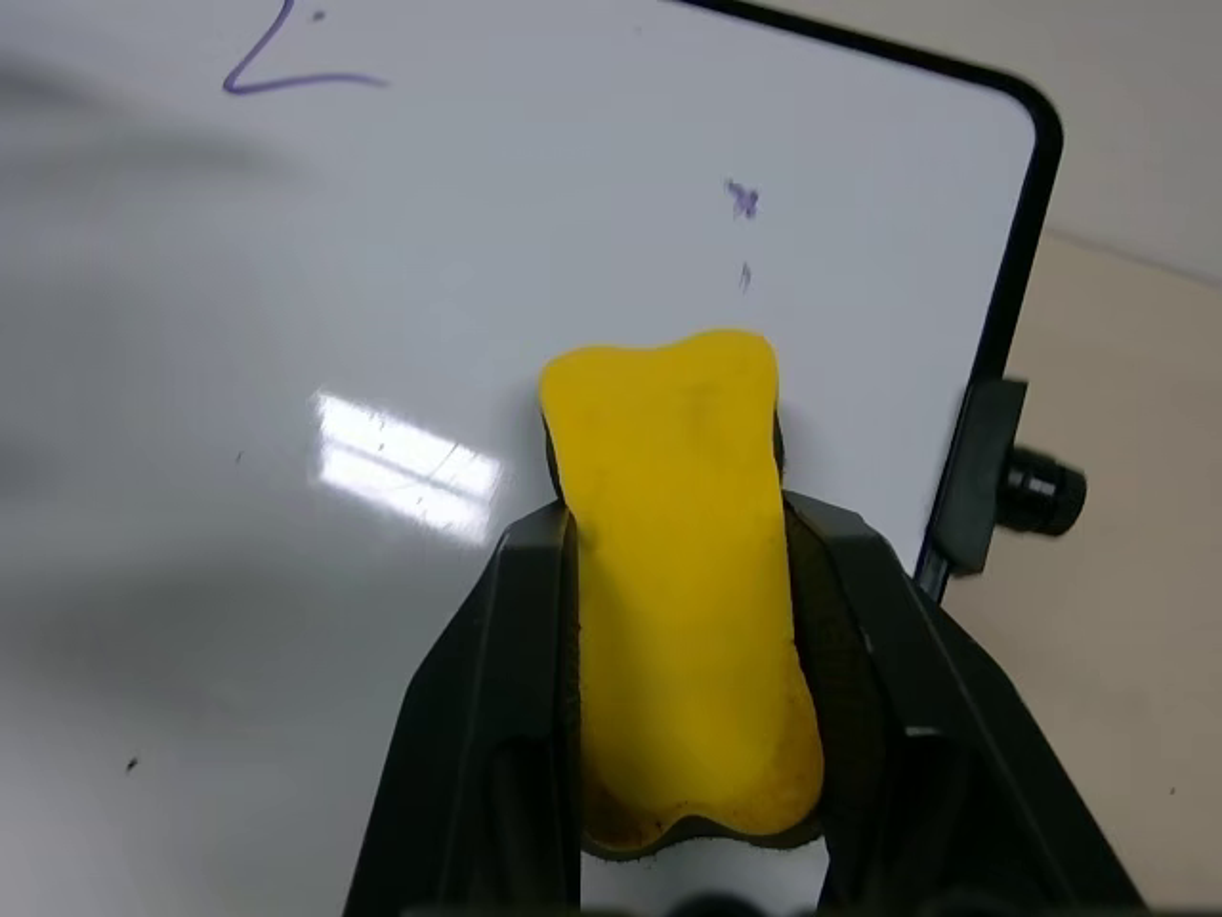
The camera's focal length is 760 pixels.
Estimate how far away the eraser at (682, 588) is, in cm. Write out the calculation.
Actual size ≈ 6.3 cm
Edges: (658, 346), (706, 819)
Size in the image = √((706 - 658)² + (819 - 346)²) = 475 px
Depth = focal length · actual size / size in the image = 760 · 6.3 / 475 = 10.1 cm
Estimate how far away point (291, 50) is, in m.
0.15
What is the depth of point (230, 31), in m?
0.15
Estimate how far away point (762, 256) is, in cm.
14.2
